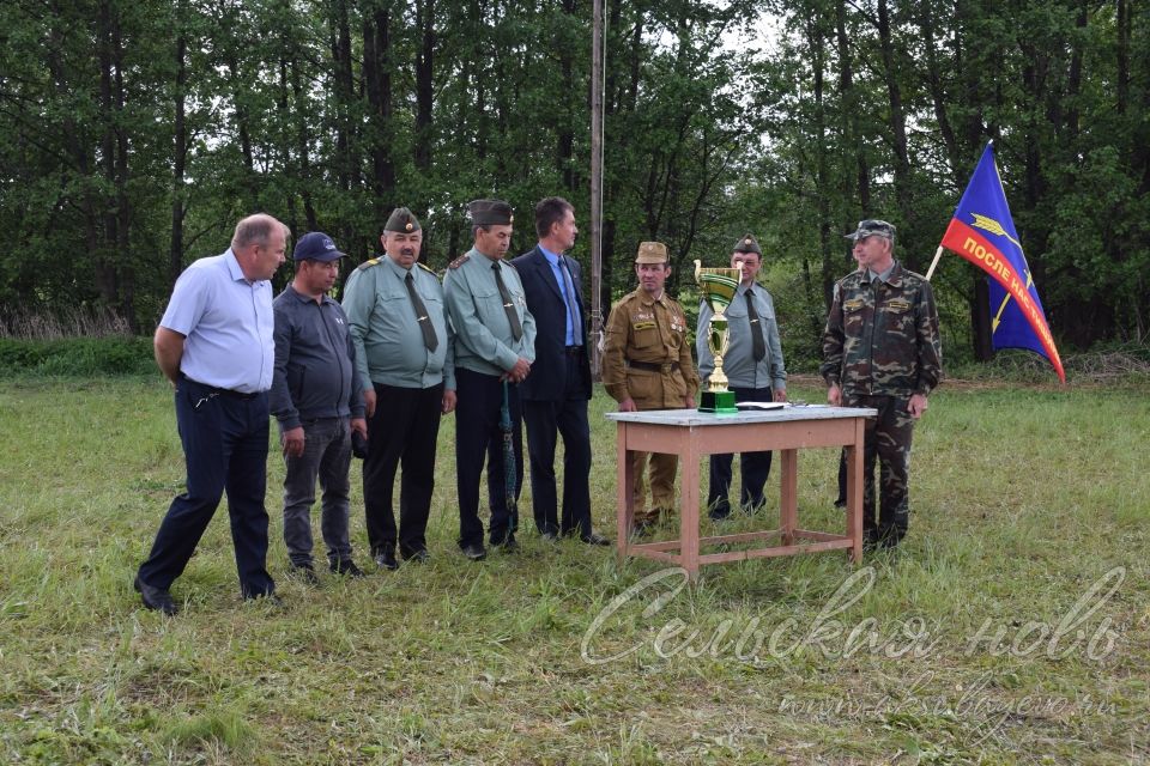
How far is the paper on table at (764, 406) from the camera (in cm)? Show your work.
Opposite edges: (735, 405), (787, 405)
Real size ≈ 27.8 cm
Apparent size = 787 − 735 = 52 px
Focal length ≈ 1200 px
Depth = focal length × real size ÷ apparent size = 1200 × 27.8 ÷ 52 = 641.5 cm
